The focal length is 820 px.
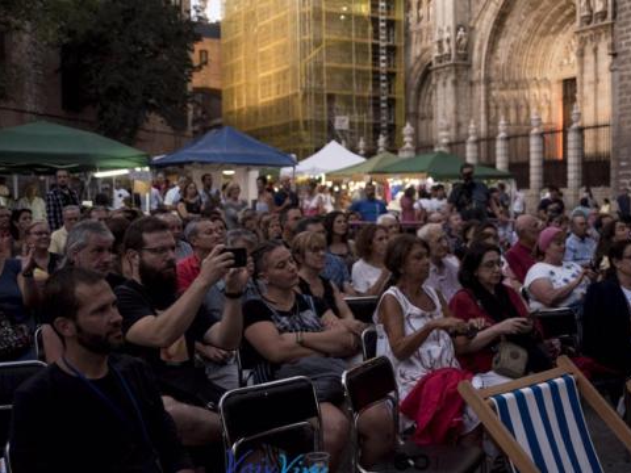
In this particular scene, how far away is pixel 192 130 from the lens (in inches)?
1855

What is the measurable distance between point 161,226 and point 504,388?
6.73 feet

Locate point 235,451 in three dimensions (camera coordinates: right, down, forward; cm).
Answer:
(-37, 100, 384)

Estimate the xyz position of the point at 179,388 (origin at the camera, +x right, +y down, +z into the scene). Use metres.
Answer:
(-0.71, 0.79, 4.30)

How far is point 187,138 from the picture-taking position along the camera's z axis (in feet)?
129

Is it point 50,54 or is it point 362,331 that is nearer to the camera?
point 362,331

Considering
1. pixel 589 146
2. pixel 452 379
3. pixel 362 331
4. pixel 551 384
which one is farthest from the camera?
pixel 589 146

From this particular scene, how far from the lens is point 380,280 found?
292 inches

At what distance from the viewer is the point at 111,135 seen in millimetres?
27155

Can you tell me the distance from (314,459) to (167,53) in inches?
1019

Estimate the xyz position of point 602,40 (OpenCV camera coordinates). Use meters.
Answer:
(8.67, -5.94, 24.43)

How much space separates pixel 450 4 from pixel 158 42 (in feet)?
40.5

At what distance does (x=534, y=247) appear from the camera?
820 cm

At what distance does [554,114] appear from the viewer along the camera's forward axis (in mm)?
31985

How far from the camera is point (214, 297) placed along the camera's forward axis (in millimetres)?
5449

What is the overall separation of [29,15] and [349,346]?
38.1 ft

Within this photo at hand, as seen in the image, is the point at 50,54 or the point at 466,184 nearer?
the point at 466,184

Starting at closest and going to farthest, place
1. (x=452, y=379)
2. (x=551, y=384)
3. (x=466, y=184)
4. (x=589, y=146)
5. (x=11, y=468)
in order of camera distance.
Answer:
(x=11, y=468), (x=551, y=384), (x=452, y=379), (x=466, y=184), (x=589, y=146)

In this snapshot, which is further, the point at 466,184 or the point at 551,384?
the point at 466,184

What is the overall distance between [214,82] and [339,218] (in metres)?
51.9

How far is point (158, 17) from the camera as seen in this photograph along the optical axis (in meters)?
26.9

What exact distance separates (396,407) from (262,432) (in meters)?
0.91

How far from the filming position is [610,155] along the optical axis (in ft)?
79.9
